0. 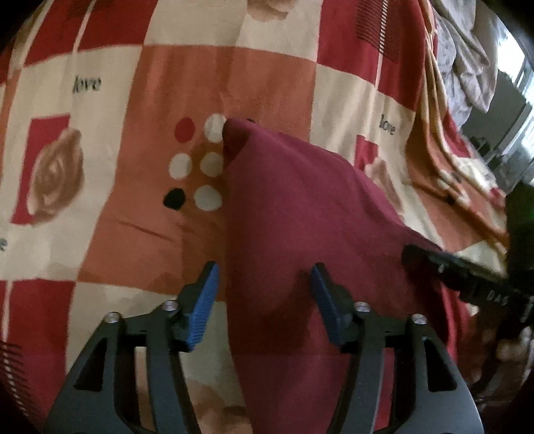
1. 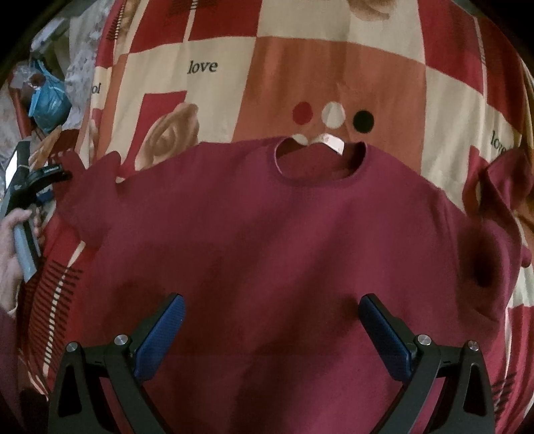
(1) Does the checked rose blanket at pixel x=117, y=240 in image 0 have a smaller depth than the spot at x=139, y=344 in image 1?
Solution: Nope.
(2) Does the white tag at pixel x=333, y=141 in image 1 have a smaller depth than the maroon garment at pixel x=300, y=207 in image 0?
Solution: Nope.
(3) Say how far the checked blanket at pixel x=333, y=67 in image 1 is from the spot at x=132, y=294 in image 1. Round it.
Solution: 33 cm.
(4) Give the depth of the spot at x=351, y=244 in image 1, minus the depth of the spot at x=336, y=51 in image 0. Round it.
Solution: -8 cm.
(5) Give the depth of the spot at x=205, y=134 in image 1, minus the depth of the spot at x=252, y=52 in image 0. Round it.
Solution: 6 cm.
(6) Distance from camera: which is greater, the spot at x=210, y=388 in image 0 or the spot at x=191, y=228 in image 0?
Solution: The spot at x=191, y=228 in image 0.
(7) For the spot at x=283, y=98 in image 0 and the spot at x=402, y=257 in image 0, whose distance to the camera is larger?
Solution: The spot at x=283, y=98 in image 0.
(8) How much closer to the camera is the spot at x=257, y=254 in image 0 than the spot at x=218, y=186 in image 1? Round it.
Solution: 5 cm.
